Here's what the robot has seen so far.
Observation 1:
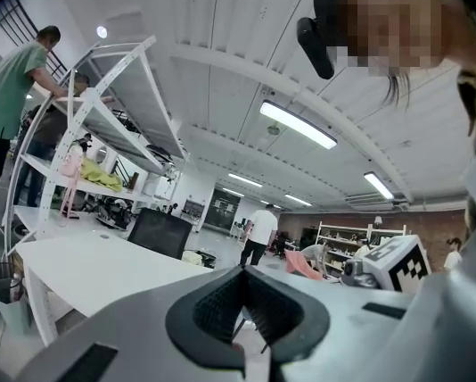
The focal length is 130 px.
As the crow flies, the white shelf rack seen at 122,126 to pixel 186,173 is 4.80 m.
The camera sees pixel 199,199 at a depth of 5.35 m.
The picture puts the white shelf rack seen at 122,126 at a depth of 0.71 m.
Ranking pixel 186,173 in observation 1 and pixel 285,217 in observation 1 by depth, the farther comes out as pixel 285,217 in observation 1.
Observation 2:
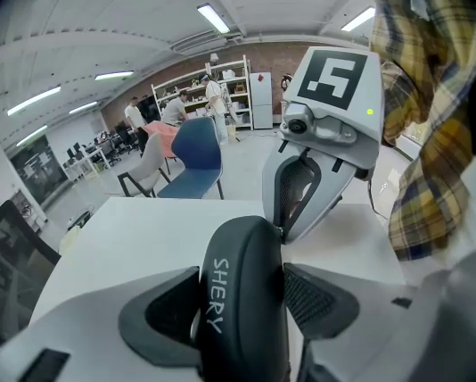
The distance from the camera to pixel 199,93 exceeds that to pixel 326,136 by 3.29 m.
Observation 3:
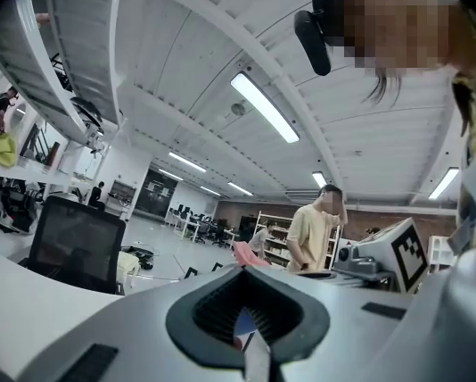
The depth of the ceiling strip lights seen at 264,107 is 1.49 m.
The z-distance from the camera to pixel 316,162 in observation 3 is 2.69 m.
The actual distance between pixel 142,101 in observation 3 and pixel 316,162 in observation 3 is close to 3.75 m.
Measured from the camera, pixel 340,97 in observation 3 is 1.27 m away.
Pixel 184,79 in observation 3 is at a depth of 1.71 m.
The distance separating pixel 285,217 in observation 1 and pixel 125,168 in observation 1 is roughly 7.40 m.
